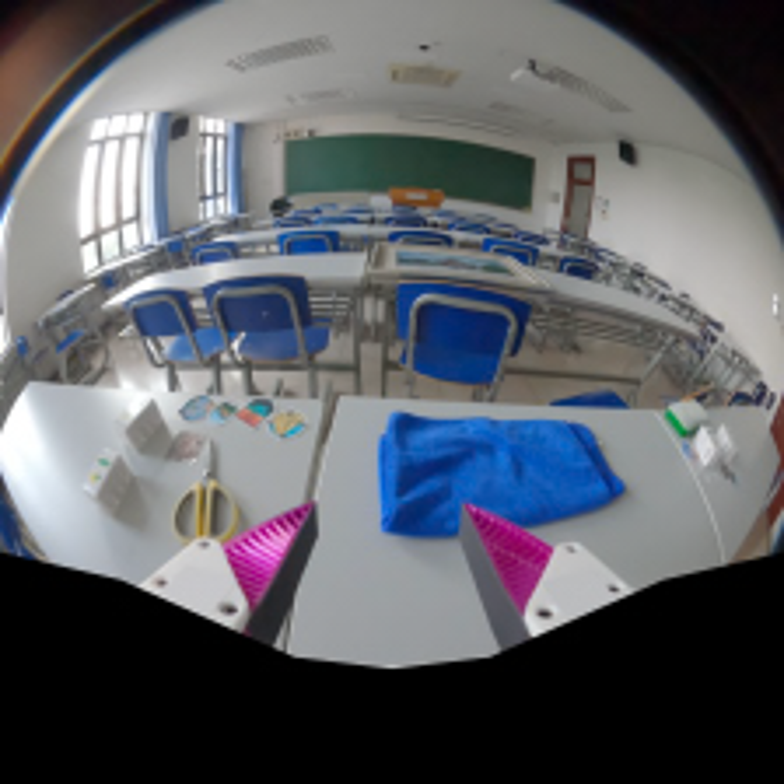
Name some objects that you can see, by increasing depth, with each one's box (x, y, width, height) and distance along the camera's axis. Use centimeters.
yellow handled scissors: [175, 438, 63, 104]; 27.6 cm
blue towel: [378, 413, 248, 123]; 31.5 cm
colorful sticker: [266, 410, 42, 31]; 38.4 cm
blue chair: [396, 284, 136, 115]; 85.9 cm
blue chair: [126, 290, 98, 106]; 89.8 cm
blue chair: [203, 276, 126, 120]; 92.9 cm
blue chair: [550, 388, 80, 22]; 100.1 cm
blue chair: [189, 242, 49, 24]; 152.3 cm
blue chair: [276, 231, 64, 25]; 164.3 cm
blue chair: [483, 238, 56, 28]; 167.3 cm
blue chair: [560, 256, 38, 24]; 167.7 cm
brown door: [560, 158, 35, 80]; 422.9 cm
green chalkboard: [287, 133, 249, 77]; 512.5 cm

